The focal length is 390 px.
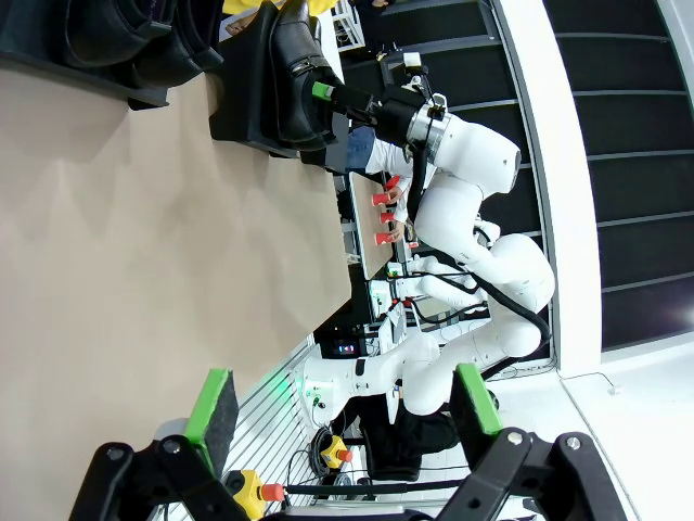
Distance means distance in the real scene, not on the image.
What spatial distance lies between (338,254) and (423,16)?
177.19 inches

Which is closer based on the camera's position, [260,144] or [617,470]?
[260,144]

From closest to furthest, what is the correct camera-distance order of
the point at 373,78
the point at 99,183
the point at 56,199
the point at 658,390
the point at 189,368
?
the point at 56,199
the point at 99,183
the point at 189,368
the point at 658,390
the point at 373,78

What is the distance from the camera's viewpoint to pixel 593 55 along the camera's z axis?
11.262 ft

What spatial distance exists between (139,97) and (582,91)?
15.408 ft

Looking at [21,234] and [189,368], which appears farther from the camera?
[189,368]

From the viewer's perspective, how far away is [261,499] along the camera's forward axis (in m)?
0.650

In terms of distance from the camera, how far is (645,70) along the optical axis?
322.5 centimetres

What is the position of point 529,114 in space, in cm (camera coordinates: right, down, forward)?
(208.5, -172.7, 391.7)

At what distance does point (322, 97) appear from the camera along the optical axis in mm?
579

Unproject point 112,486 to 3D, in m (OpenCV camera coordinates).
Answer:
(-0.060, 0.056, 0.076)

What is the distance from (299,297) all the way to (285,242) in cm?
12.1

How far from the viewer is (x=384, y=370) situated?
1.039 m

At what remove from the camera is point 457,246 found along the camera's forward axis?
596 mm

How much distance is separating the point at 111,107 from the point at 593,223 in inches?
180.59

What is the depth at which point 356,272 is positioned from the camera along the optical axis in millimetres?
2100

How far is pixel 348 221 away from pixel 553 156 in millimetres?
2954

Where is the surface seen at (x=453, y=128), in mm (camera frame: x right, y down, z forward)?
(162, -207, 554)

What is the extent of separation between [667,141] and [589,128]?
107.3 cm

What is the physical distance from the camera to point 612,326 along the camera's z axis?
12.842 feet

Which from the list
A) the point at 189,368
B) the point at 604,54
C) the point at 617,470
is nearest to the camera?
the point at 189,368

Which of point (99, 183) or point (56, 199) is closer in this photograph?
point (56, 199)

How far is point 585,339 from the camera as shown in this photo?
394.1 centimetres
